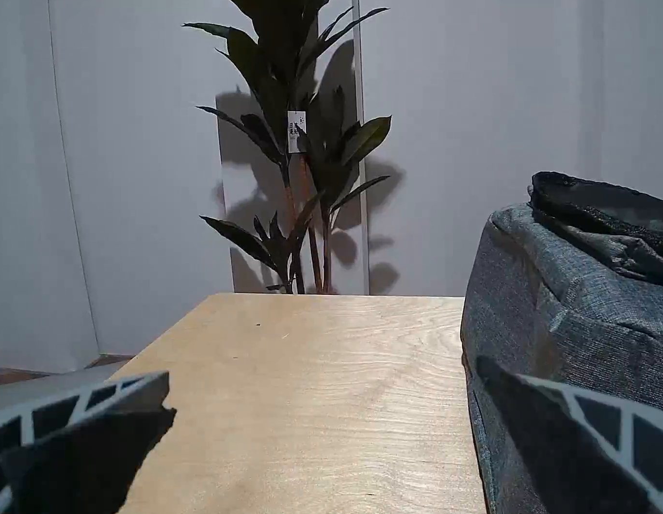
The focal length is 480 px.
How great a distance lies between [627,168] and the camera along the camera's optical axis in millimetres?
1465

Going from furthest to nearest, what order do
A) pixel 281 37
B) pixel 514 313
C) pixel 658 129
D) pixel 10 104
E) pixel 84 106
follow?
pixel 84 106 > pixel 10 104 > pixel 658 129 > pixel 281 37 > pixel 514 313

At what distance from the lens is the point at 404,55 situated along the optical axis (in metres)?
1.65

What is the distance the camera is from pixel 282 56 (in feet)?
4.34

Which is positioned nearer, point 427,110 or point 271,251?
point 271,251

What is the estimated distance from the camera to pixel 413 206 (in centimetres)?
179.6

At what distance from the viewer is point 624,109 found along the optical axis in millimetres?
1418

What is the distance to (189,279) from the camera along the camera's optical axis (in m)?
2.02

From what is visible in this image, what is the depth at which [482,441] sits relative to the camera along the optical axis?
0.33 metres

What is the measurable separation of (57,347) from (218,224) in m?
1.18

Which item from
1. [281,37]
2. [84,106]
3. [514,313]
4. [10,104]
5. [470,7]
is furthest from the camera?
[84,106]

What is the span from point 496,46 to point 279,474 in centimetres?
166.6

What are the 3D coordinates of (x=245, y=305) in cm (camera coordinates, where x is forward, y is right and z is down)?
(66.6, -12.2, 6.9)

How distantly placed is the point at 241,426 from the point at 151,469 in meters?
0.08

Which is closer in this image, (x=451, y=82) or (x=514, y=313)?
(x=514, y=313)

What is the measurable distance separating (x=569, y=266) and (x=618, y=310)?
2.02 inches

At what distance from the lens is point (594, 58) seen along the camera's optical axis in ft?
4.76

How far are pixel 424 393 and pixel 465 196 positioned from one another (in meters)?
1.44

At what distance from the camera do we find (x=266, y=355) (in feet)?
1.68

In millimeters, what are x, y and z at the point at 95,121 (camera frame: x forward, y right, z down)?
(1879, -979, -558)

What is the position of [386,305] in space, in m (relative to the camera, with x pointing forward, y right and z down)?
(0.625, 0.073, 0.065)

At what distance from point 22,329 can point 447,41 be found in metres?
2.16
